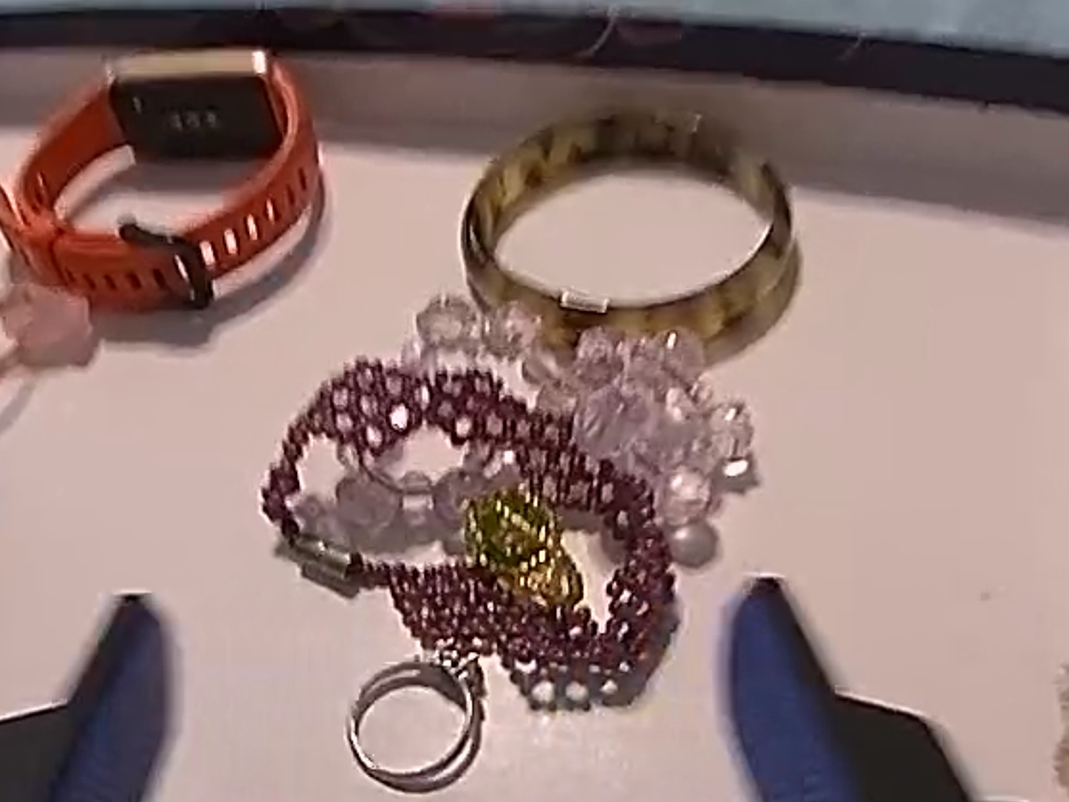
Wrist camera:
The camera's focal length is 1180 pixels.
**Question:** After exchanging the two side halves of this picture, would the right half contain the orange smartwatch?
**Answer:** yes

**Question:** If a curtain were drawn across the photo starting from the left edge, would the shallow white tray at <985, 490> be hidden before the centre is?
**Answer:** no

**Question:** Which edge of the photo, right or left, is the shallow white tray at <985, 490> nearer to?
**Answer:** right

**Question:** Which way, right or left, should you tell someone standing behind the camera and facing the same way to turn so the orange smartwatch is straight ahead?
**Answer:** left

